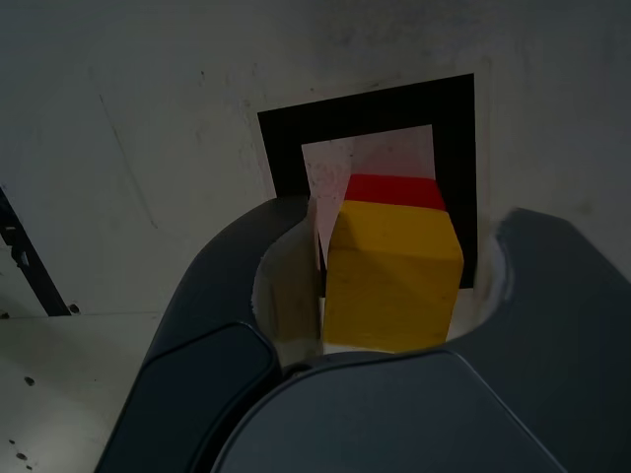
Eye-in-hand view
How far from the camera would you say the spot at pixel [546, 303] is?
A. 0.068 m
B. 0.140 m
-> A
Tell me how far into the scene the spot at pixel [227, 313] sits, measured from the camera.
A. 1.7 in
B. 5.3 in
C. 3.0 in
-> C
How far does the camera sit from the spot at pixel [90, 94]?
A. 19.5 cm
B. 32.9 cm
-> A
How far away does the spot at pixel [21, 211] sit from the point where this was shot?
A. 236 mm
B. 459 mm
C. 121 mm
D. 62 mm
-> A
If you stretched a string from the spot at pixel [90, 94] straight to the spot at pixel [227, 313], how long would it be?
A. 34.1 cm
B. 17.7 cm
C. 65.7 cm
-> B
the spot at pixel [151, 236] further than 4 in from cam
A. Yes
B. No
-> A
